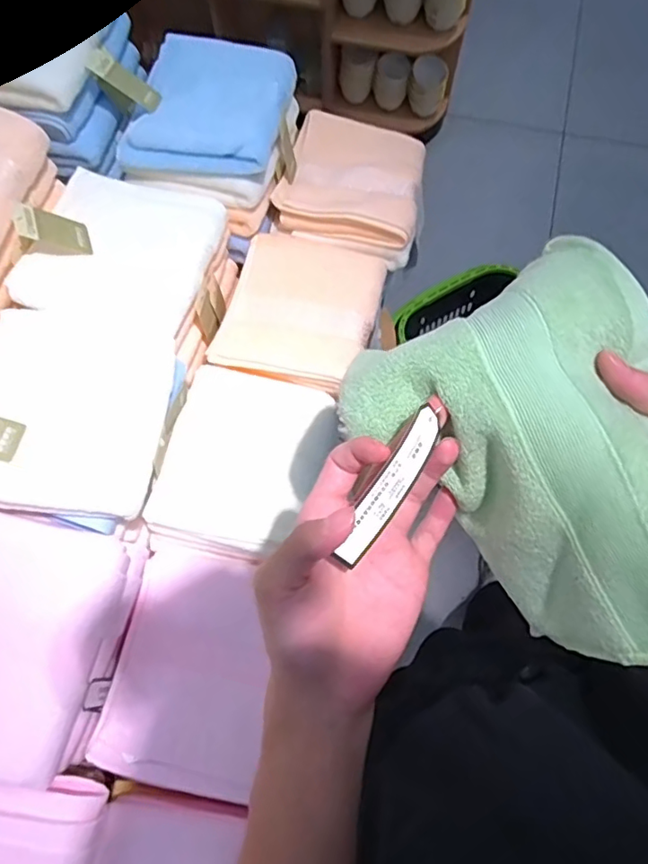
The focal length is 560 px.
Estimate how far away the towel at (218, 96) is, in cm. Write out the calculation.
Edge pixels: (121, 135), (277, 134)
Physical size: about 17.8 cm
Size in the image = sqrt((277 - 121)^2 + (135 - 134)^2) = 156 px
Distance from the camera = focal length * physical size / size in the image = 560 * 17.8 / 156 = 63.9 cm
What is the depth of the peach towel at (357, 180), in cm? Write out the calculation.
Edge pixels: (273, 191), (416, 231)
Physical size: about 18.5 cm
Size in the image = sqrt((416 - 273)^2 + (231 - 191)^2) = 148 px
Distance from the camera = focal length * physical size / size in the image = 560 * 18.5 / 148 = 70.0 cm
